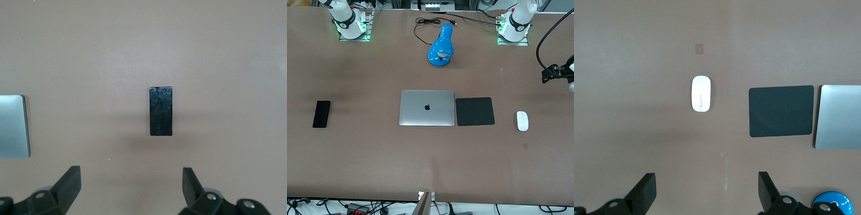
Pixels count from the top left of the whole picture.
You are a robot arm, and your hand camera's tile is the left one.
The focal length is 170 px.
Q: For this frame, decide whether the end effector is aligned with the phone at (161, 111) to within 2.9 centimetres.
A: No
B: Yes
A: A
